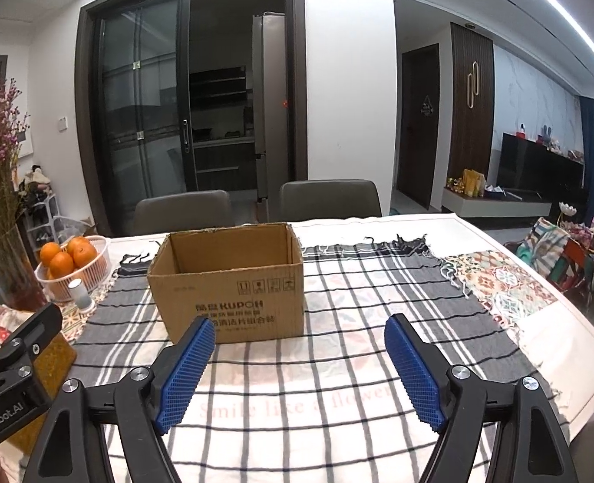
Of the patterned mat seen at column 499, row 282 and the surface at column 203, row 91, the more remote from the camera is the surface at column 203, row 91.
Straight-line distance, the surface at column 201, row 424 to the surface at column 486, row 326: 52.6 centimetres.
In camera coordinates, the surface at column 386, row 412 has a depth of 29.5 centimetres.
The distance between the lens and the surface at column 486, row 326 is 41.2 centimetres.
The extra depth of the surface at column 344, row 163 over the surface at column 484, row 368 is 131.9 centimetres.
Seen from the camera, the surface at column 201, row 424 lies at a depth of 28.3 centimetres.
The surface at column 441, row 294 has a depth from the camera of 51.4 centimetres.
